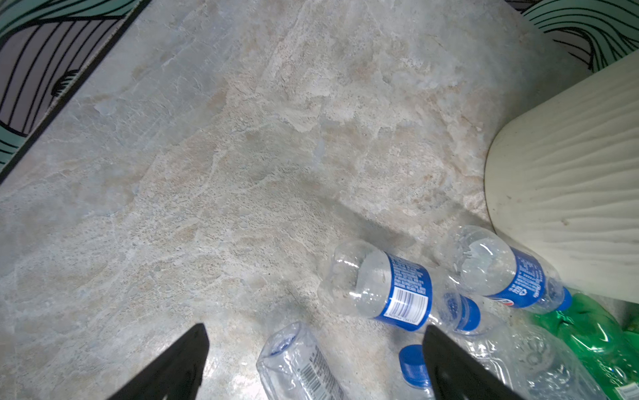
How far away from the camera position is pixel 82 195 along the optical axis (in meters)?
0.191

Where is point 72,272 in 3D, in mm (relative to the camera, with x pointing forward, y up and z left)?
(182, -50, 198)

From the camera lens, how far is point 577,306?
24.3 cm

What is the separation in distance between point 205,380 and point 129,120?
228mm

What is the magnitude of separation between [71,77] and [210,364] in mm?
313

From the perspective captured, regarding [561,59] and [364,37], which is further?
[561,59]

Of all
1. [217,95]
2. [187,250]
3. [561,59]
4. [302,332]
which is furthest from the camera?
[561,59]

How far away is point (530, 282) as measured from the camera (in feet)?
0.694

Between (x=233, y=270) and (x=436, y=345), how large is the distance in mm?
174

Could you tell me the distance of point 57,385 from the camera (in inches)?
6.73

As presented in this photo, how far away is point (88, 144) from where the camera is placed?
19.7cm

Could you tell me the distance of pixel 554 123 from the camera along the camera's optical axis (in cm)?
22.2

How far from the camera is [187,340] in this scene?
8.1 centimetres

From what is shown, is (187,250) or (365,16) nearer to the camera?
(187,250)

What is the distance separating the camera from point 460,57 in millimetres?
304

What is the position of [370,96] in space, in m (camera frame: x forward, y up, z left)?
(0.266, 0.121, -0.067)

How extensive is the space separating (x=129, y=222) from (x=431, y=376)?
0.239 m
